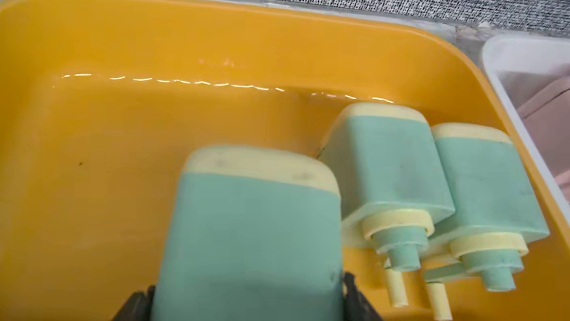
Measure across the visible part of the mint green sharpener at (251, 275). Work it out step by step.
Real span ≈ 4.6 cm
Edges: (159, 278), (342, 273)
Apparent span = √((342 - 159)² + (278 - 273)²) = 183 px
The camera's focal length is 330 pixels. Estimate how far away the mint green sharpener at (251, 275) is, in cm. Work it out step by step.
Depth = focal length · real span / apparent span = 330 · 4.6 / 183 = 8.3 cm
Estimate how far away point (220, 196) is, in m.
0.09
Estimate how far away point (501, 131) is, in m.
0.21
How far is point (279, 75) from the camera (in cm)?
28.3
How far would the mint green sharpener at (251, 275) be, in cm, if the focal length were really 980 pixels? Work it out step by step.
Depth = focal length · real span / apparent span = 980 · 4.6 / 183 = 24.6 cm
